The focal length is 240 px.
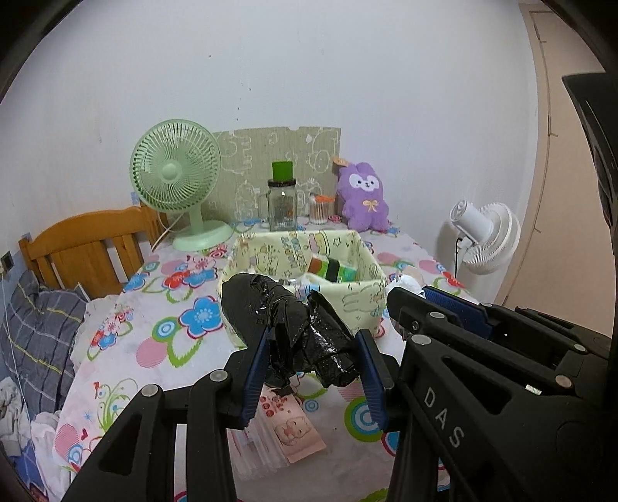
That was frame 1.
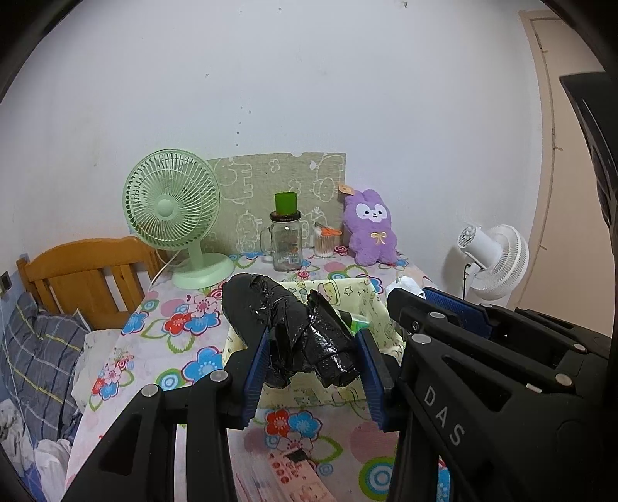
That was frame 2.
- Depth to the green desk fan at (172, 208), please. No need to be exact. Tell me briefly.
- Close to 384 mm.
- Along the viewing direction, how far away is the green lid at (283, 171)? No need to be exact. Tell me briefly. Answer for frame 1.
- It's roughly 541 mm from the lens.
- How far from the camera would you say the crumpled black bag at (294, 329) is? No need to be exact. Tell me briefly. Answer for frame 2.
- About 99 mm from the camera.
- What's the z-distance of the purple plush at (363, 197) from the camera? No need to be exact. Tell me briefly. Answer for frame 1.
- 615 mm from the camera.
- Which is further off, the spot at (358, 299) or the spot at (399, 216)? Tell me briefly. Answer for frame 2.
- I'd go with the spot at (399, 216).
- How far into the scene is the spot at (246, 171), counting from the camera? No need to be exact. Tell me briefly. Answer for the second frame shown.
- Estimated at 593 mm.
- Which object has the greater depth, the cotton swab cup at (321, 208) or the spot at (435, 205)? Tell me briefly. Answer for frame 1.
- It would be the spot at (435, 205).
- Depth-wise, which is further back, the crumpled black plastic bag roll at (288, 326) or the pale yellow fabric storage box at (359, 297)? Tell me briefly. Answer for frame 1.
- I think the pale yellow fabric storage box.
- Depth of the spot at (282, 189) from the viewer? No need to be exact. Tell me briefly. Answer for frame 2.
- That's 636 mm.
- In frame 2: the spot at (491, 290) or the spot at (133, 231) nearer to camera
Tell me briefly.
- The spot at (133, 231) is the nearer one.
